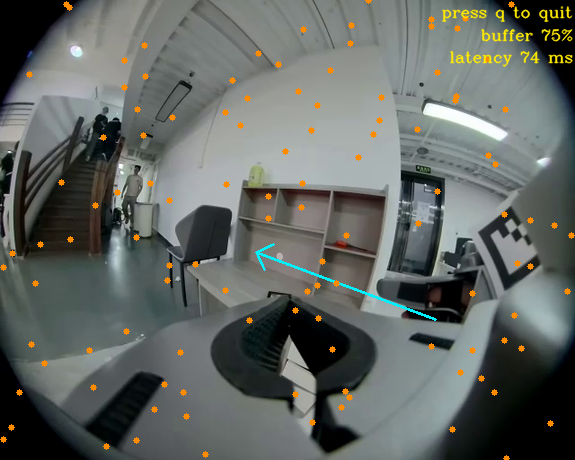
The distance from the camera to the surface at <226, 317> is 67 mm.
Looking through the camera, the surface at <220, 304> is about 836 mm away.
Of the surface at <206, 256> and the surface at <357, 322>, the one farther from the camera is the surface at <206, 256>.
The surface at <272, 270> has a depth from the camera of 933 mm.
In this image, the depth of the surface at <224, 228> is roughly 996 mm.
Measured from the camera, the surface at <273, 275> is 849 mm away.
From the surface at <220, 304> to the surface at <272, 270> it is 452 mm.
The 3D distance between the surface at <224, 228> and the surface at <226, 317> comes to 1035 mm.
